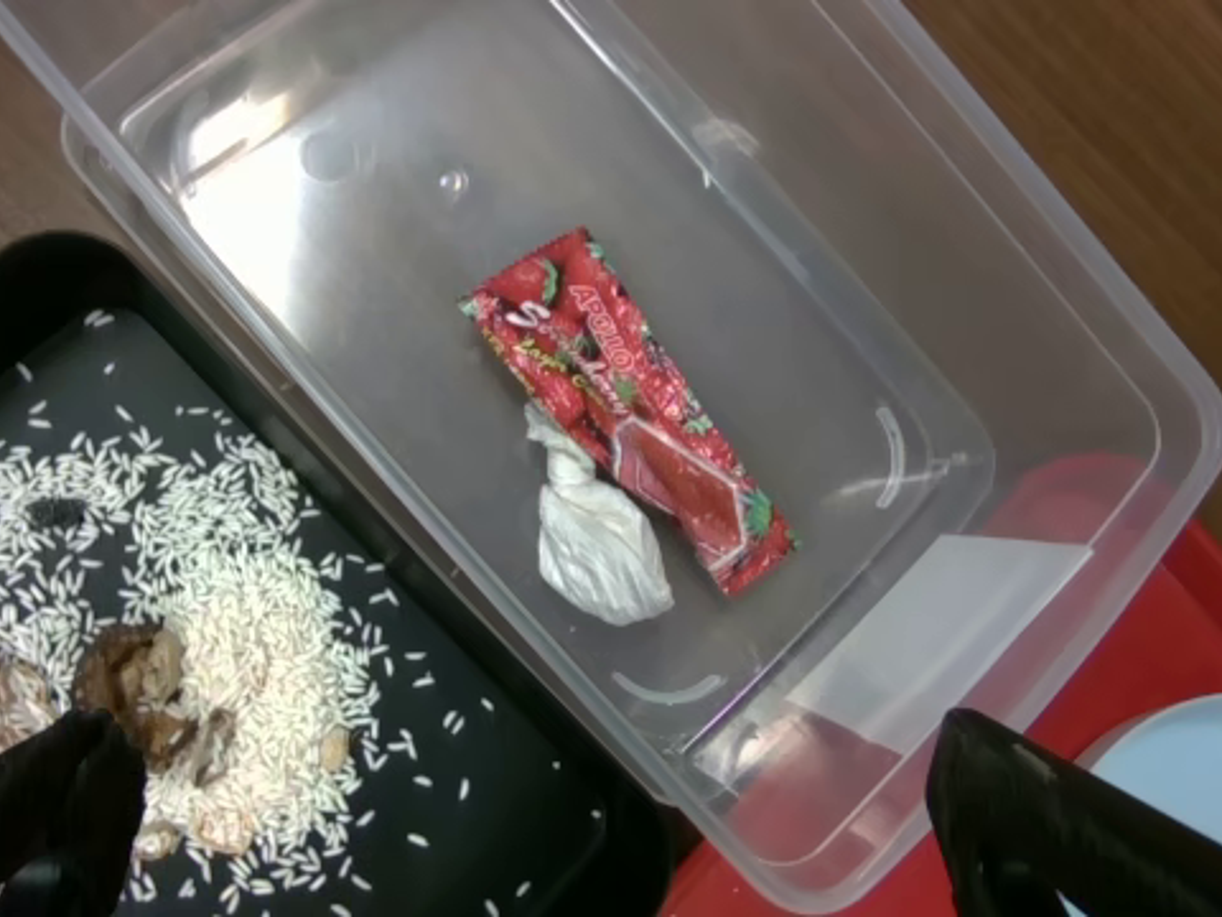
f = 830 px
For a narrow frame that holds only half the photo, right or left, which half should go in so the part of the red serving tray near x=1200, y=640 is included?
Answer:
right
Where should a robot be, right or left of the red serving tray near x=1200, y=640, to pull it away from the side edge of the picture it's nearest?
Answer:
left
